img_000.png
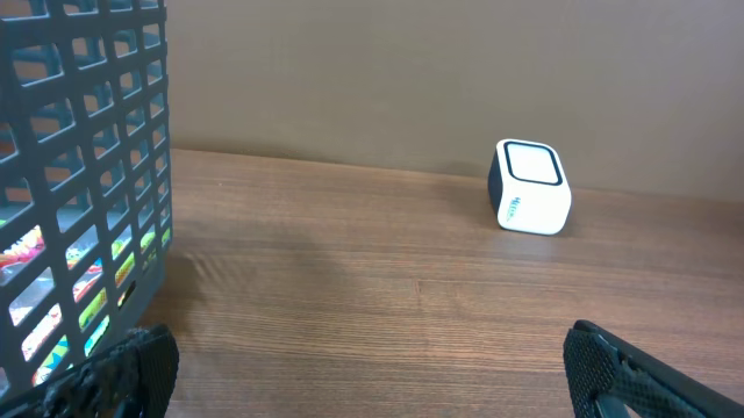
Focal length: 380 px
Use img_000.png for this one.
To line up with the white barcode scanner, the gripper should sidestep right.
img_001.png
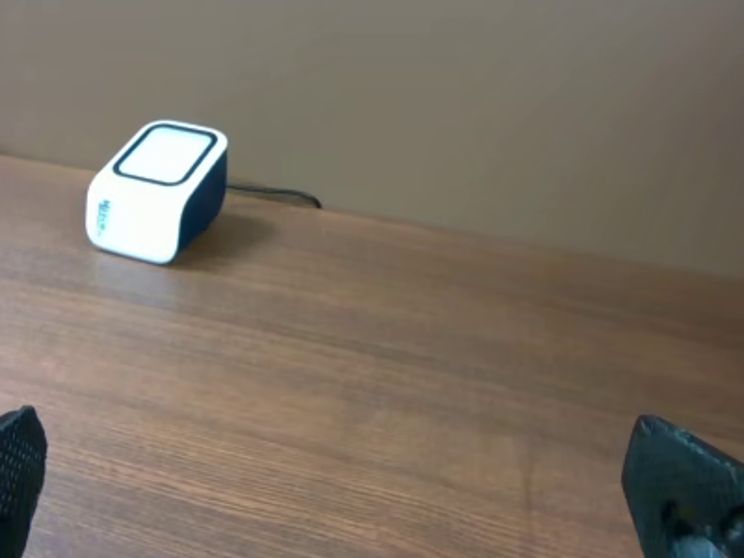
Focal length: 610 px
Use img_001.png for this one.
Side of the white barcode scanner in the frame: left.
